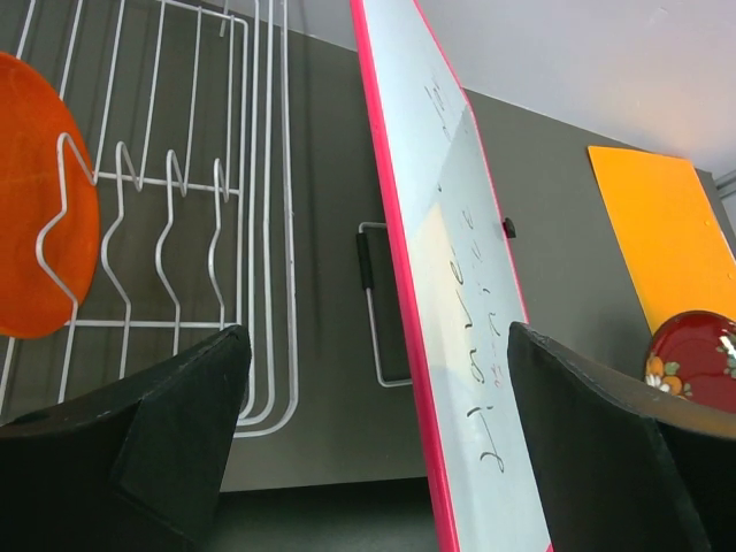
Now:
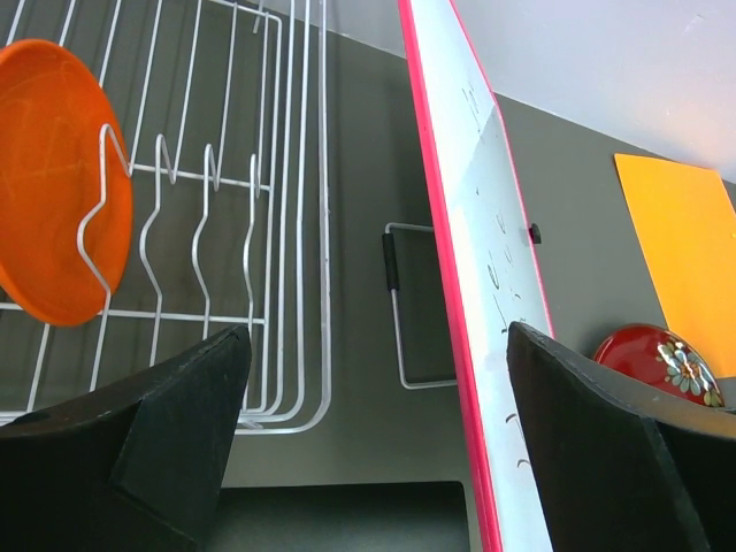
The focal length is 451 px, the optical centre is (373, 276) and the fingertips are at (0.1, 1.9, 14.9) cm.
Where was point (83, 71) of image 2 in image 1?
[39, 82]
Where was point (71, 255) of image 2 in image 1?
[35, 267]
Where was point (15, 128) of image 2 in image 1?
out of view
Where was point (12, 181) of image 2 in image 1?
out of view
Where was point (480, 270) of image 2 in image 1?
[442, 266]
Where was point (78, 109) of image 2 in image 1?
[35, 120]
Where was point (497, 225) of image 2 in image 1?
[463, 221]
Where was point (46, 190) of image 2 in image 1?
[3, 202]
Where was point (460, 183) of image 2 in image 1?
[420, 180]
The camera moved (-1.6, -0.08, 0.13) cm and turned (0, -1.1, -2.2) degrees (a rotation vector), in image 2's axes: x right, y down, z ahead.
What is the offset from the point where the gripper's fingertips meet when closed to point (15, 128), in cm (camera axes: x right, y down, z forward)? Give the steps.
Match in image 1: out of view, so can't triangulate
Estimated depth ≈ 22.5 cm
Right of the camera ≈ -18.2 cm
Down from the camera ≈ -7.5 cm
Offset = (right, down, depth) - fingertips = (-18.2, -7.5, 22.5) - (0.1, 1.9, 14.9) = (-18.3, -9.4, 7.6) cm
Is that point where the fingertips would close? no
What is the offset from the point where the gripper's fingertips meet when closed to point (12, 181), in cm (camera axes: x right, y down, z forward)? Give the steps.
Match in image 1: out of view, so can't triangulate
Estimated depth ≈ 22.4 cm
Right of the camera ≈ -18.3 cm
Down from the camera ≈ -4.8 cm
Offset = (right, down, depth) - fingertips = (-18.3, -4.8, 22.4) - (0.1, 1.9, 14.9) = (-18.4, -6.7, 7.5) cm
Is that point where the fingertips would close? no
